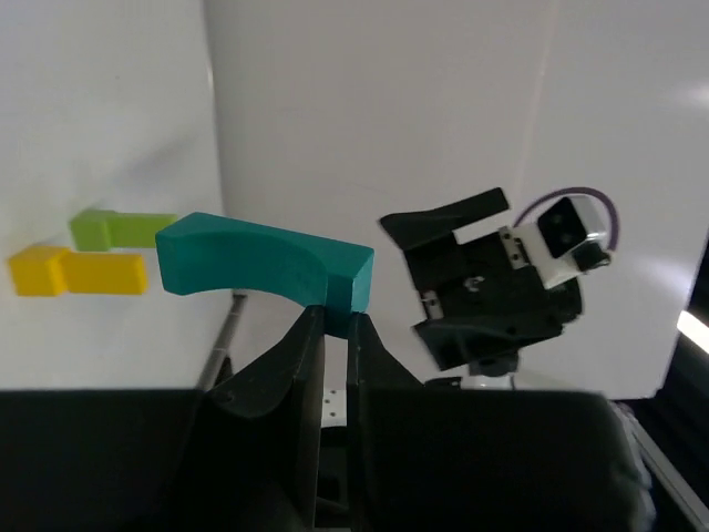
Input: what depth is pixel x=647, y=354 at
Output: 102.0 centimetres.
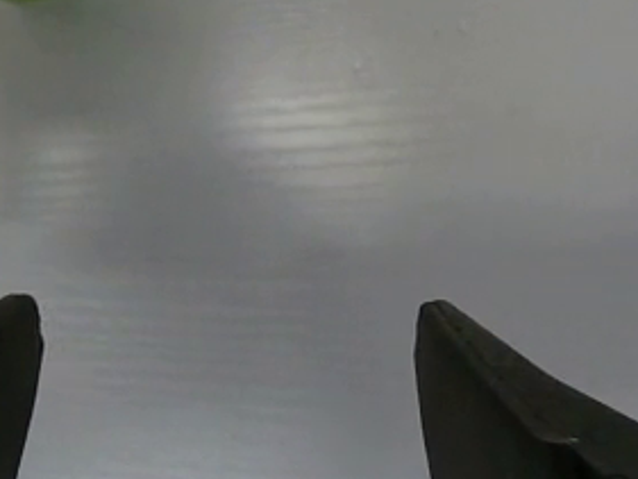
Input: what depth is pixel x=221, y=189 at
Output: 24.6 centimetres.
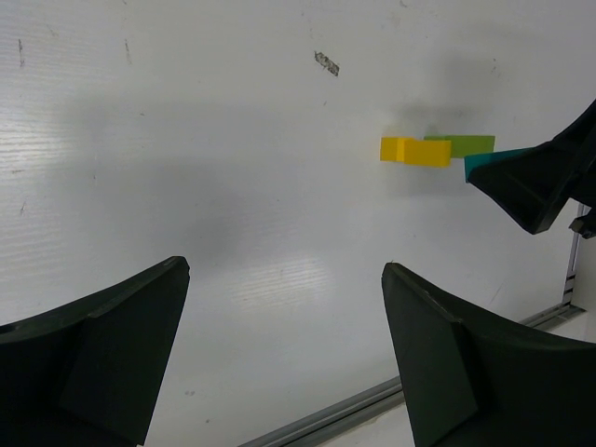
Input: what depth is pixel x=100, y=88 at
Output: 25.9 centimetres.
